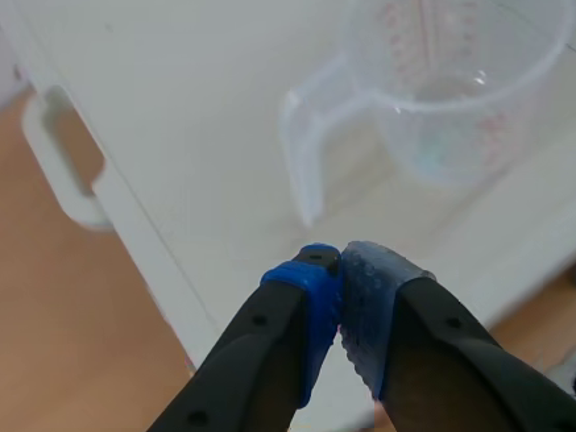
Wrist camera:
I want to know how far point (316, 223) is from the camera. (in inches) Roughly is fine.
11 in

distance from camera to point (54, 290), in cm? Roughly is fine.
59 cm

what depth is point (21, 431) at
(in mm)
526 mm

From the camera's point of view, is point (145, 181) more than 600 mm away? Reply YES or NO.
NO

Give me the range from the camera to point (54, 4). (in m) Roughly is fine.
0.43 m

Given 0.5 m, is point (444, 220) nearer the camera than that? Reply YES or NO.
YES

